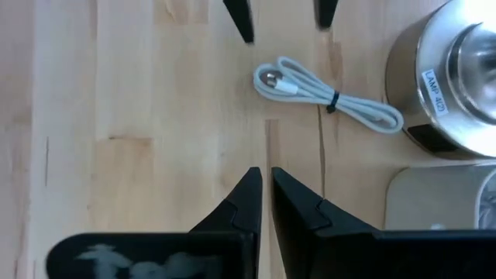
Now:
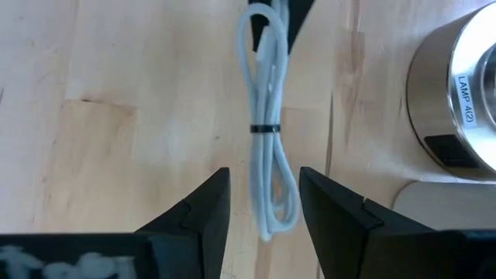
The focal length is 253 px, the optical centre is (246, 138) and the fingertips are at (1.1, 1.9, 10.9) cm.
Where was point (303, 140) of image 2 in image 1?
[297, 147]
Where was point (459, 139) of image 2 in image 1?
[434, 127]
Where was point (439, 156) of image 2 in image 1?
[423, 143]
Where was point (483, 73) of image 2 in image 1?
[448, 64]
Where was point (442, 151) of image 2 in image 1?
[424, 139]
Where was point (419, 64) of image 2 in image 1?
[393, 62]
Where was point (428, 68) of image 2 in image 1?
[401, 67]
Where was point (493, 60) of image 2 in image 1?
[455, 51]
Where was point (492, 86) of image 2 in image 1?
[456, 76]
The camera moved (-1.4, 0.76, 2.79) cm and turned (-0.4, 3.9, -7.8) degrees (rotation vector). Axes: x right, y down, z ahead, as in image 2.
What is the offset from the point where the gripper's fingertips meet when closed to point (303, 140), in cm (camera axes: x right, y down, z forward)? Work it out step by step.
Same point in image 1: (297, 147)
Lens distortion: small
With the camera's turn undone = (297, 147) rotated by (0.4, -3.9, 7.8) degrees = (278, 151)
Parallax in x = 278 - 303 = -25 px
Pixels from centre = 278 - 246 = 32 px
Depth = (focal length · move right - pixels from centre · move ahead) / parallax = (253 · (-1.4) - 32 · 2.79) / (-25) = (-354.2 - 89.28) / (-25) = -443.48 / (-25) = 17.7 cm
Right of the camera = (x - centre x) · depth / focal length = (303 - 246) · 17.7 / 253 = 4.0 cm
Down from the camera = (y - centre y) · depth / focal length = (140 - 138) · 17.7 / 253 = 0.1 cm
Offset = (right, down, depth) - fingertips = (4.0, 0.1, 17.7) - (1.1, 1.9, 10.9) = (2.9, -1.8, 6.8) cm
If I closed now, would that point be between the fingertips? no
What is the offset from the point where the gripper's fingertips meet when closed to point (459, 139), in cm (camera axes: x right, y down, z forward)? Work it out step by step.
Same point in image 1: (434, 127)
Lens distortion: small
With the camera's turn undone = (434, 127) rotated by (0.4, -3.9, 7.8) degrees = (408, 149)
Parallax in x = 408 - 459 = -51 px
Pixels from centre = 408 - 246 = 162 px
Depth = (focal length · move right - pixels from centre · move ahead) / parallax = (253 · (-1.4) - 162 · 2.79) / (-51) = (-354.2 - 451.98) / (-51) = -806.18 / (-51) = 15.8 cm
Right of the camera ≈ 13.5 cm
Down from the camera ≈ 0.1 cm
Offset = (right, down, depth) - fingertips = (13.5, 0.1, 15.8) - (1.1, 1.9, 10.9) = (12.4, -1.8, 4.9) cm
If I closed now, would that point be between the fingertips? no
